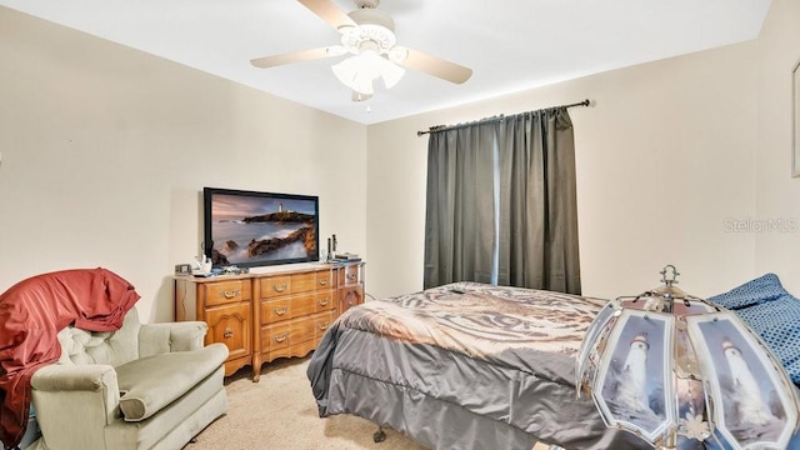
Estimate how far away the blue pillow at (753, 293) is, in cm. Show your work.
Edge pixels: (711, 302), (778, 276)
Real span ≈ 34.3 cm
Apparent span = sqrt((778 - 711)^2 + (302 - 276)^2) = 72 px
Focal length ≈ 360 px
Distance = focal length * real span / apparent span = 360 * 34.3 / 72 = 171.5 cm
